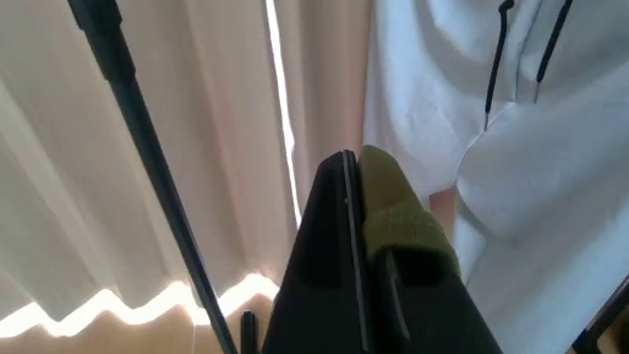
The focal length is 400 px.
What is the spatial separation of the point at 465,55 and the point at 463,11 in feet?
0.14

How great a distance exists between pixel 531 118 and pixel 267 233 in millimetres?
641

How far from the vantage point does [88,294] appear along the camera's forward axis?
94.2 cm

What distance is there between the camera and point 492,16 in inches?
13.91

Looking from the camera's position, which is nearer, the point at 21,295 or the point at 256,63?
the point at 256,63

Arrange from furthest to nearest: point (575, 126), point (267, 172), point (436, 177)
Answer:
point (267, 172) > point (436, 177) > point (575, 126)

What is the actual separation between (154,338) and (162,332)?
0.064 ft

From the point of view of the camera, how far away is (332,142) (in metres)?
0.69

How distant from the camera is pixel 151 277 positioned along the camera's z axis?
0.94m

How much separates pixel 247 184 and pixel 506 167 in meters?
0.53

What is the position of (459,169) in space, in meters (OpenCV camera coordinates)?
(0.163, -0.008, 0.447)

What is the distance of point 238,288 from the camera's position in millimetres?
932

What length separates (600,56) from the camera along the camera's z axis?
27.6 centimetres

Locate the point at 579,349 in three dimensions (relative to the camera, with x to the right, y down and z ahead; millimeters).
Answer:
(554, 361, 812)

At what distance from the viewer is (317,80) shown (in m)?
0.61

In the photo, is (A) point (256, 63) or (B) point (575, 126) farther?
(A) point (256, 63)

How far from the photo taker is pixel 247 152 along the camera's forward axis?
29.32 inches

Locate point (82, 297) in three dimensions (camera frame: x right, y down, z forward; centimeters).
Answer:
(-53.6, 27.8, 93.6)

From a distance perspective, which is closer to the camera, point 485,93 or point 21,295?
point 485,93

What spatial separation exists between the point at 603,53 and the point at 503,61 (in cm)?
8.1

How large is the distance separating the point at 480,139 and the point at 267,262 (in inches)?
26.25

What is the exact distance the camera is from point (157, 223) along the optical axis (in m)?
0.86

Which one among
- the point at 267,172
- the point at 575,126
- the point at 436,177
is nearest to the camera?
the point at 575,126
